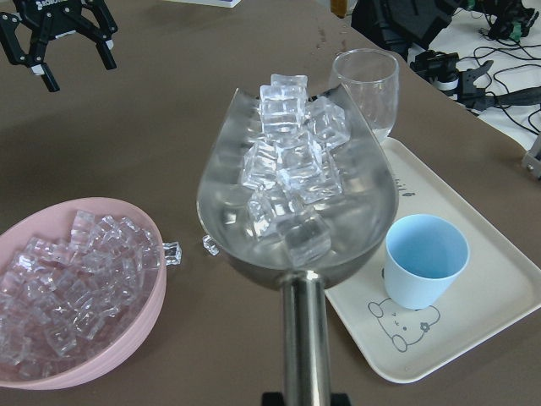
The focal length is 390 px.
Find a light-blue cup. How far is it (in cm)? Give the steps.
Position in the image: (427, 249)
Endpoints: (387, 292), (450, 222)
Apparent size = √((450 - 387)² + (292 - 222)²) = 94 px
Physical size ≈ 9.7 cm
Depth = focal length × physical size / apparent size = 390 × 9.7 / 94 = 40.2 cm
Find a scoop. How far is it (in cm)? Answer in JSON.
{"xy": [359, 217], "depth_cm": 16.8}
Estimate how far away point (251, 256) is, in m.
0.161
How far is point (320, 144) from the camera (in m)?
0.191
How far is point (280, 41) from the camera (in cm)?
82.5
